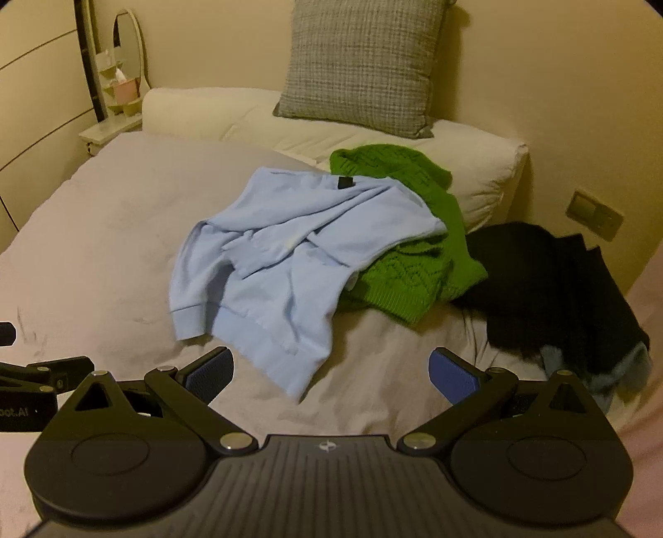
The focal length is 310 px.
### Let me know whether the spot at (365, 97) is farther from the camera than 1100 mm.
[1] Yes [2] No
[2] No

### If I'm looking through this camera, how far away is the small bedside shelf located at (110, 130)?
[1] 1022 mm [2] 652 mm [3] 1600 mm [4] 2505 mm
[1] 1022 mm

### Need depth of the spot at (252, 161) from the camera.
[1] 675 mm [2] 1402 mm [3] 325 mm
[1] 675 mm

